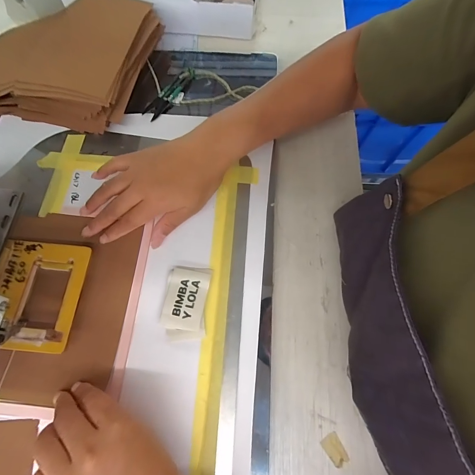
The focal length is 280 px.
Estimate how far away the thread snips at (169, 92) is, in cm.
40.2
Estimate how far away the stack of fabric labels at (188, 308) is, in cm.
29.4
